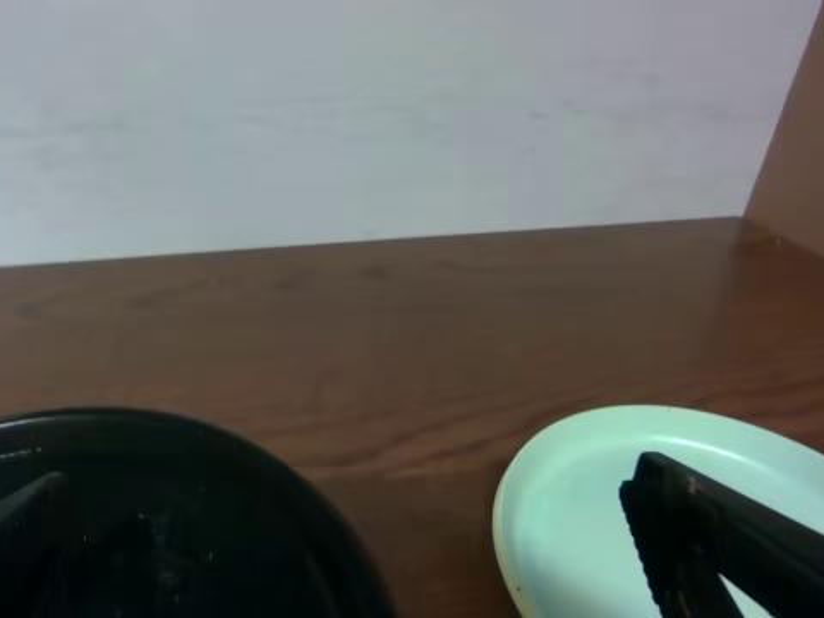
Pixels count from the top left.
vertical offset of the plate located at x=567, y=551 from the tool axis in the gripper frame? No need to be exact.

down: 0.15 m

Identify whether the plate located at x=567, y=551 is left or right of the gripper in the image.

right

The plate located at x=567, y=551: how far in front of the fingers, along the direction the hand points? No need to be exact.

0.13 m

